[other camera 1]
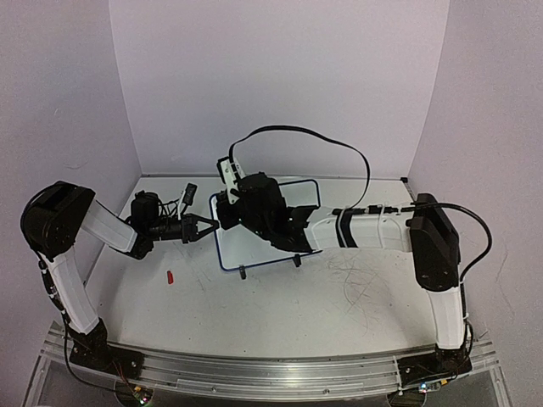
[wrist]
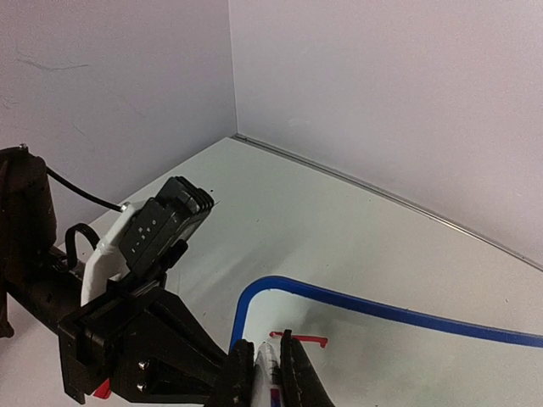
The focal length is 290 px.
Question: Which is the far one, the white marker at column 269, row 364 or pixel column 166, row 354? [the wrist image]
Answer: Pixel column 166, row 354

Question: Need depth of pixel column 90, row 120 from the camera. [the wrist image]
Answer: 16.1 inches

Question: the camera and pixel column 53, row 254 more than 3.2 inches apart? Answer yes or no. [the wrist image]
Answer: Yes

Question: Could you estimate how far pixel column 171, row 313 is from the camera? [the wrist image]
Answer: 6.6 inches

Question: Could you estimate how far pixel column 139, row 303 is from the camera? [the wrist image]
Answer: 6.3 inches

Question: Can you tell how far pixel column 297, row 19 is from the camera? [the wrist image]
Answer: 17.7 inches

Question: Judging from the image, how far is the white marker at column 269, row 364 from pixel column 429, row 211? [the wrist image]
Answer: 19.2 inches

